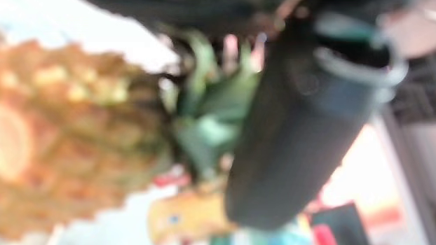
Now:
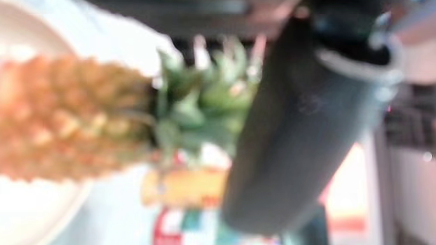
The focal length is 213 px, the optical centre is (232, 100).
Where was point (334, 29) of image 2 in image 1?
on the gripper
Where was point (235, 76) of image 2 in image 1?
moved
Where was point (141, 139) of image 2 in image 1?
moved
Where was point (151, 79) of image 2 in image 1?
moved
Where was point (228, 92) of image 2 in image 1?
moved
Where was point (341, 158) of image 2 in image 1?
on the gripper
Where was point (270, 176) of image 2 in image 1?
on the gripper
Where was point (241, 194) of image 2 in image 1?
on the gripper
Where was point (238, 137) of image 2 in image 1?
moved
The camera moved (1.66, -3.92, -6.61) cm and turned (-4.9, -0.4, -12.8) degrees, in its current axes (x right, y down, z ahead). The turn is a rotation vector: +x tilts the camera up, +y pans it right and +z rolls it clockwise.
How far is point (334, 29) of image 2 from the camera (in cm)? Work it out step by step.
Same point in image 1: it moves with the camera, so can't triangulate
Estimated depth ≈ 5.3 cm
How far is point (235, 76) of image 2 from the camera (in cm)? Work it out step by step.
Same point in image 1: it moved, so can't triangulate
Estimated depth ≈ 12.1 cm
